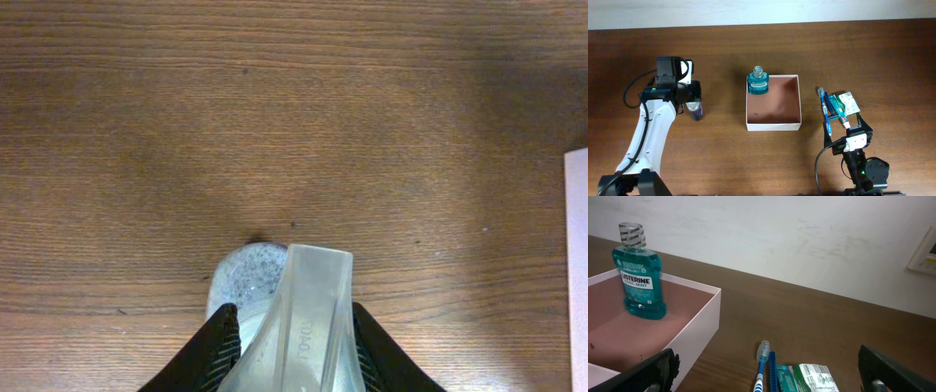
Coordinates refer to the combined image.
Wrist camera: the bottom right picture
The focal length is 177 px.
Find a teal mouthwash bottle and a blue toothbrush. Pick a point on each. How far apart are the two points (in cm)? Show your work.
Teal mouthwash bottle: at (641, 272), depth ≈ 29.4 cm
Blue toothbrush: at (761, 366), depth ≈ 29.3 cm
Difference in the image plane ≈ 25.6 cm
Depth difference = 29.4 − 29.3 = 0.1 cm
Total distance = √(difference in the image plane² + depth difference²) = √(25.6² + 0.1²) = 25.6 cm
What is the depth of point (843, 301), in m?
0.580
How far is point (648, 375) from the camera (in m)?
0.072
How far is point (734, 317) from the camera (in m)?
0.408
